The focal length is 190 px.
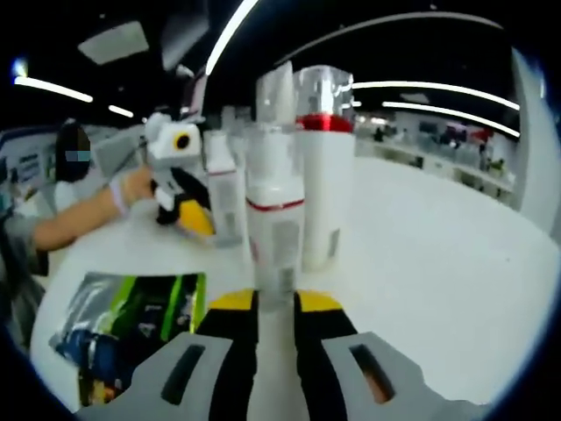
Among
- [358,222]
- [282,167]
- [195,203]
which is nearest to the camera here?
[282,167]

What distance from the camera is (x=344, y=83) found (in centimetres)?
10.4

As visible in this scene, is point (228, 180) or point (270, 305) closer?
point (270, 305)

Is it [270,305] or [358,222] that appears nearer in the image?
[270,305]

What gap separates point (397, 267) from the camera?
0.155 m

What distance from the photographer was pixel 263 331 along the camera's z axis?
0.353 ft

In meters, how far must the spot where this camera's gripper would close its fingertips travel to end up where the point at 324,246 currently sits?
0.042

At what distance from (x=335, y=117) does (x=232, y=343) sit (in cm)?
14.2

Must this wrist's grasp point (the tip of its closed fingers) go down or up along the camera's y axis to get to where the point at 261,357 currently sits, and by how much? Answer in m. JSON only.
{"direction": "down", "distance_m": 0.036}

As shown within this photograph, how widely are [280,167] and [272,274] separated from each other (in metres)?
0.063

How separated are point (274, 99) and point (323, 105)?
0.217 feet

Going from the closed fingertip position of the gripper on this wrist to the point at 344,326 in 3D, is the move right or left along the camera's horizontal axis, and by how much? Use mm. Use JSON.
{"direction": "right", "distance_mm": 19}

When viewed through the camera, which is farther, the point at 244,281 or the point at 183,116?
the point at 183,116

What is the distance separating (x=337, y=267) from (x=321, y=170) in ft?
0.316

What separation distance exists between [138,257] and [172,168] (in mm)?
137

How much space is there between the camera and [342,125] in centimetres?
11.7

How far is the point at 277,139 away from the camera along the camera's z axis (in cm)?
8.1

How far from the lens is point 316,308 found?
0.086 meters

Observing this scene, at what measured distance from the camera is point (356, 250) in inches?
7.40

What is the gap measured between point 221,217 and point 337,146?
12.9 centimetres

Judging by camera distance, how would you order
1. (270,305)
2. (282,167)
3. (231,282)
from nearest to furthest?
(282,167)
(270,305)
(231,282)

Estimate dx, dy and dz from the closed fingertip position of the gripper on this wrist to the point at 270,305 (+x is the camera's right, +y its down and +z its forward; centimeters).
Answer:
(-1.7, 1.7, 0.0)

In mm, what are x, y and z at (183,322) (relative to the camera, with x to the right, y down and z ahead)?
(-68, 81, 105)

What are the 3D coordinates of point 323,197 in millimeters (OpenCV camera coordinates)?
(31, -9, 127)

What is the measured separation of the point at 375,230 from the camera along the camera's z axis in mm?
224

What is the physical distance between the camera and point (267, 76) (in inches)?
6.70

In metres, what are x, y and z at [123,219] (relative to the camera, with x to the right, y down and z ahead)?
(-0.289, 0.018, 0.260)
